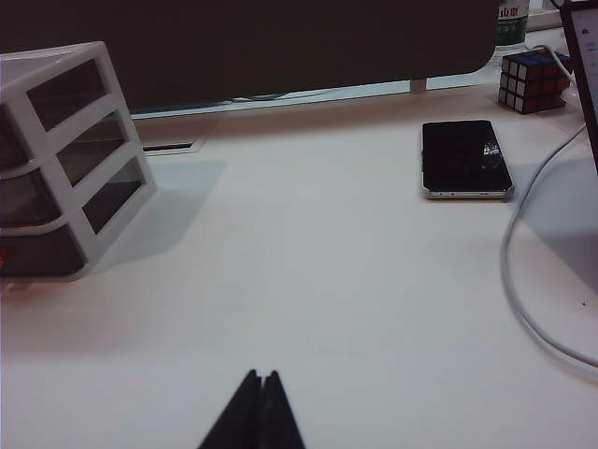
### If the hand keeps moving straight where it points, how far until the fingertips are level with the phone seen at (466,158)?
31.3cm

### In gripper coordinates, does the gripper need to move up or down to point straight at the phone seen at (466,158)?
down

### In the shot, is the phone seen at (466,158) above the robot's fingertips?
yes

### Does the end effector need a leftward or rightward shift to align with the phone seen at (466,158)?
right

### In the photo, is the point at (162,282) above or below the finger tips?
above

